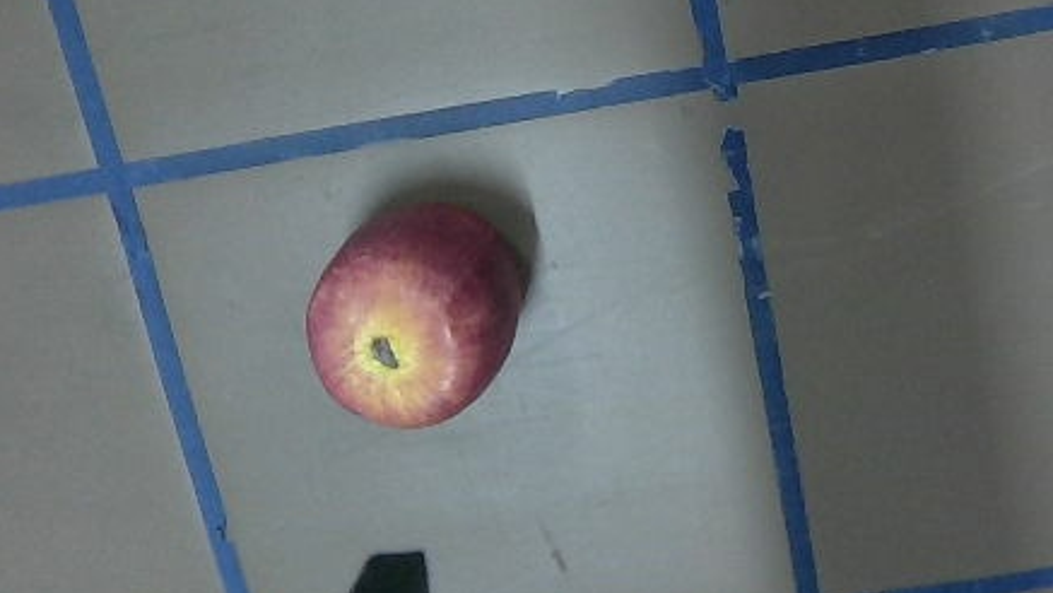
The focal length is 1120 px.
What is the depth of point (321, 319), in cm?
39.0
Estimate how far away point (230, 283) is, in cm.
45.0
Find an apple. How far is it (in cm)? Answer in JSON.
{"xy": [420, 295], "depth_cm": 38.4}
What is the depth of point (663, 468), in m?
0.471
